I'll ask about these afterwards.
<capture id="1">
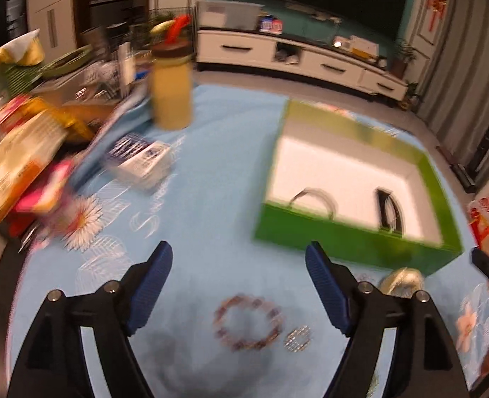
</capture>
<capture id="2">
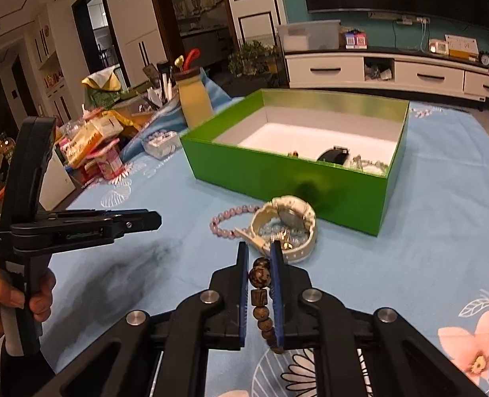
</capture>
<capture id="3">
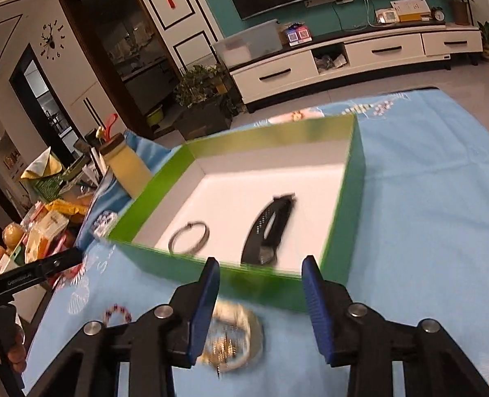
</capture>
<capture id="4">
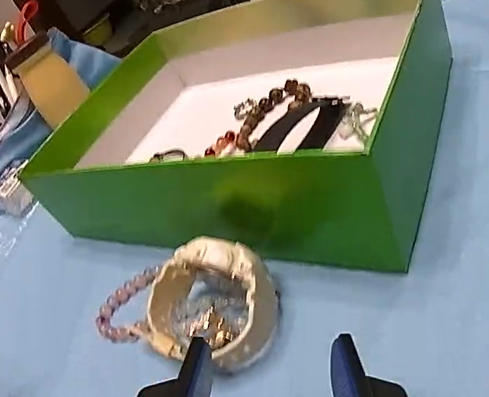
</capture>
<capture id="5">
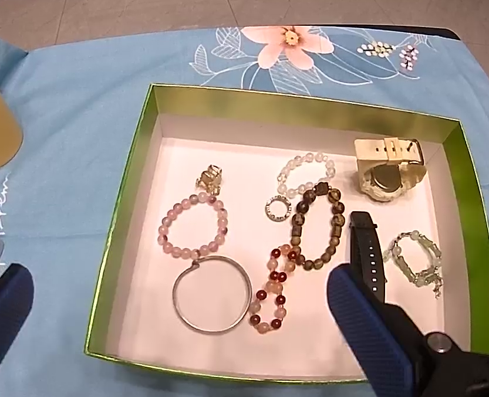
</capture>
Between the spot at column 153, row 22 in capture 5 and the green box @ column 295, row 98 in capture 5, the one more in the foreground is the green box @ column 295, row 98 in capture 5.
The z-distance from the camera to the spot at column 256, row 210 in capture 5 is 11.9 in.
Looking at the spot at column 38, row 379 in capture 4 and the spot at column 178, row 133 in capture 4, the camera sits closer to the spot at column 38, row 379 in capture 4.
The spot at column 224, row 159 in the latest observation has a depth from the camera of 12.6 in.
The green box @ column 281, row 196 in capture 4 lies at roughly 7.1 in from the camera.
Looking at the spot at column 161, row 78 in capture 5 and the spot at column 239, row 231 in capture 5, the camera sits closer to the spot at column 239, row 231 in capture 5.
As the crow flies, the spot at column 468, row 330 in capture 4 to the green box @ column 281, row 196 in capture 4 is 3.8 in.
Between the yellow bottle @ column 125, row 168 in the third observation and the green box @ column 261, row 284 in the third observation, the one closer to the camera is the green box.
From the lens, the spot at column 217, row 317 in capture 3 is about 7.2 in away.
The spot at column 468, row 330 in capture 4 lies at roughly 6.0 in from the camera.
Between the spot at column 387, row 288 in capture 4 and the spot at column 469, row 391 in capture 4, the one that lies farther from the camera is the spot at column 387, row 288 in capture 4.
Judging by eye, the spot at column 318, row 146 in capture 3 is 11.9 in from the camera.
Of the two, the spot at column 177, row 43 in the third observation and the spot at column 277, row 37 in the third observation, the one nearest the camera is the spot at column 277, row 37 in the third observation.
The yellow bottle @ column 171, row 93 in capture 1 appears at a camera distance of 11.0 in.
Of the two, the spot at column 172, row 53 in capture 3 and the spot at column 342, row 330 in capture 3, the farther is the spot at column 172, row 53 in capture 3.
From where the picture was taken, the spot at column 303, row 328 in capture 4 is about 7.5 in away.
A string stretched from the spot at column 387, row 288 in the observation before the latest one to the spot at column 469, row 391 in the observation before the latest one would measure 2.4 in.
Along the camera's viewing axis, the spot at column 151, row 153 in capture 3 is 22.6 in out.
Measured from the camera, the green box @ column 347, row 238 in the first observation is 7.3 in away.
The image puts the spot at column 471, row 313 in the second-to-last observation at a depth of 6.2 in.
